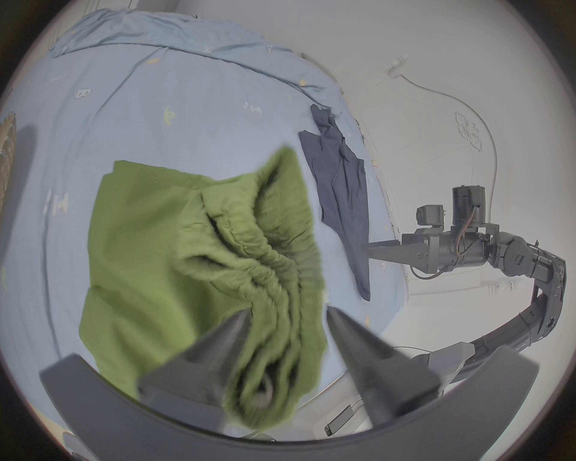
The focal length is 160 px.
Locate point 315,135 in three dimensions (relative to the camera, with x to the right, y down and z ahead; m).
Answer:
(0.088, -0.301, 0.443)

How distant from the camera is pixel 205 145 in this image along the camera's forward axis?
0.229 meters

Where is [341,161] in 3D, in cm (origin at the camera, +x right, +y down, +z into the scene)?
(18.5, -24.0, 49.5)

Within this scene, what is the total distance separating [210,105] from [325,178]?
32.6 centimetres

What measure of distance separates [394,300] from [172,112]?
0.887 m

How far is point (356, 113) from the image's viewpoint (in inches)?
33.89

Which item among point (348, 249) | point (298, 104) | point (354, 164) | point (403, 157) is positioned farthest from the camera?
point (403, 157)

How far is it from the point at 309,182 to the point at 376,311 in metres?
0.452

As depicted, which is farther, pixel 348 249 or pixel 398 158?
pixel 398 158

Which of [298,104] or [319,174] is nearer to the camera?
[319,174]

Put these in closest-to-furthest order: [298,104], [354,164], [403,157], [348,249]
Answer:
[348,249], [298,104], [354,164], [403,157]

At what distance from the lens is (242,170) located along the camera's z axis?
26.3 cm

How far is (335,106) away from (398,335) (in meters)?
1.087

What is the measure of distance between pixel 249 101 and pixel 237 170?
0.235 m

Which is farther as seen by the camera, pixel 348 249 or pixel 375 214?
pixel 375 214

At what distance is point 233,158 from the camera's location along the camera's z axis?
10.09 inches

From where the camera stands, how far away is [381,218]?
0.618m

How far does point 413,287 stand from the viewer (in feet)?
1.975

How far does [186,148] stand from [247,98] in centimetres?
24.3

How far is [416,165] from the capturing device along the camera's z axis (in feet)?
1.969

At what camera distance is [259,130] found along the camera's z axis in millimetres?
314

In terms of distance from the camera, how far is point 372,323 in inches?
15.62

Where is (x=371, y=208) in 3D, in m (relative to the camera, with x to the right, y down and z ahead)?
(0.338, -0.091, 0.578)
